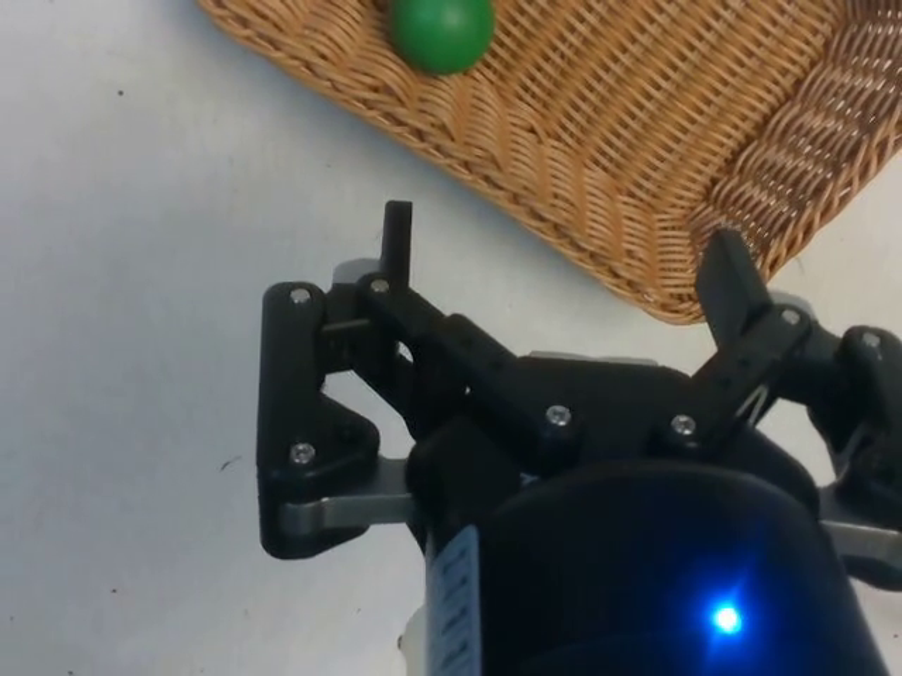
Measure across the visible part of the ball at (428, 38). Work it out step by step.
Real size ~ 4.3 cm
Opposite edges: (389, 38), (492, 38)
Size in the image = 492 - 389 = 103 px
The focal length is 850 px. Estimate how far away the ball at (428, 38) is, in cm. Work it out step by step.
Distance from the camera = focal length * real size / size in the image = 850 * 4.3 / 103 = 35.5 cm
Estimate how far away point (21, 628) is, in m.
0.570
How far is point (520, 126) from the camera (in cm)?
40.4
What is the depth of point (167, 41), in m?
0.387
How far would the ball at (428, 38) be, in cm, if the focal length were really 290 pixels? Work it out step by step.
Distance from the camera = focal length * real size / size in the image = 290 * 4.3 / 103 = 12.1 cm
